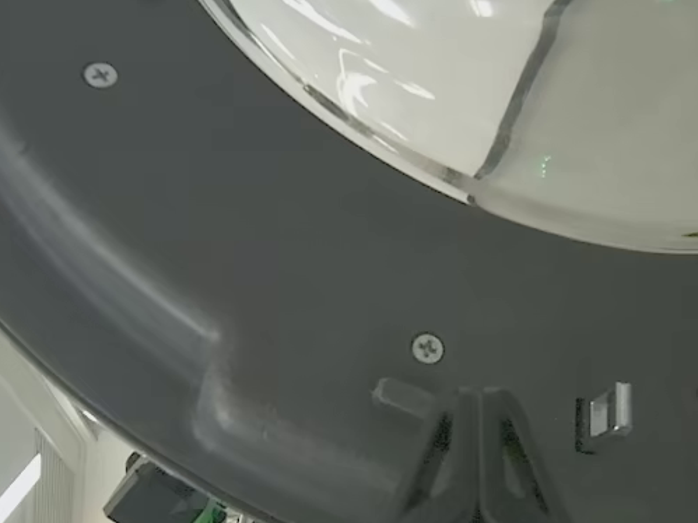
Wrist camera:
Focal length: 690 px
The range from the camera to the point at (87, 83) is 14 cm.
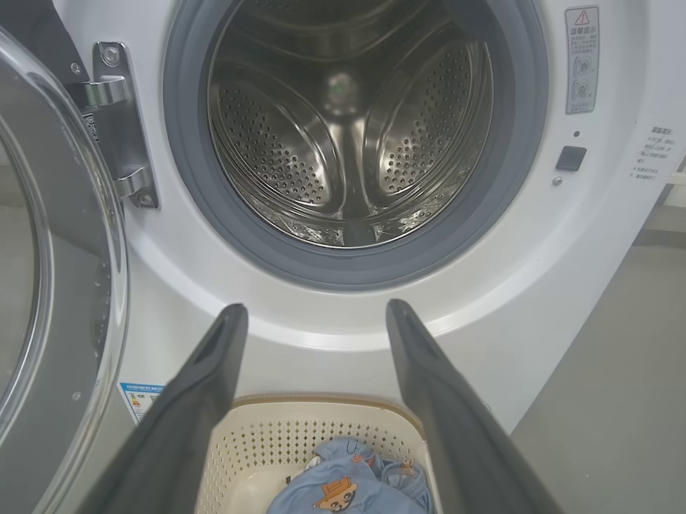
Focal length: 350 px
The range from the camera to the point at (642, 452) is 57 cm.
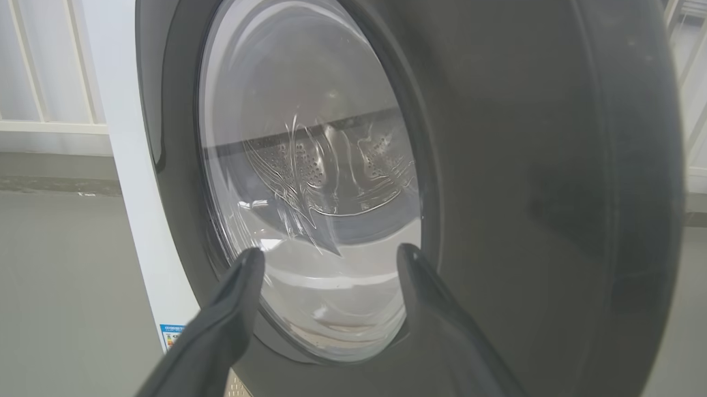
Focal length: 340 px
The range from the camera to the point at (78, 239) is 92 cm.
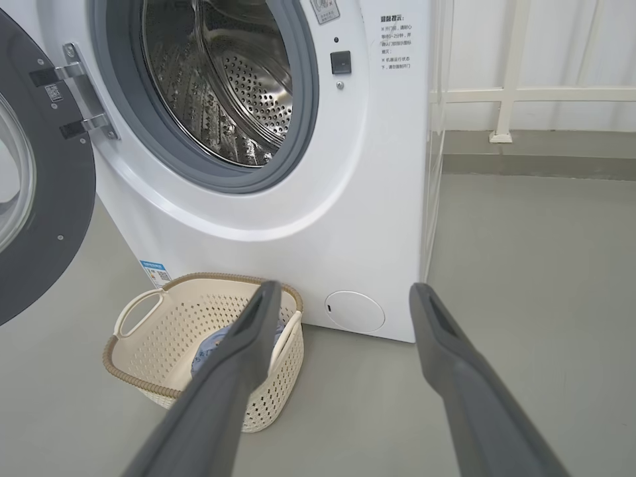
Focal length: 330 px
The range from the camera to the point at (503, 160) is 100 cm.
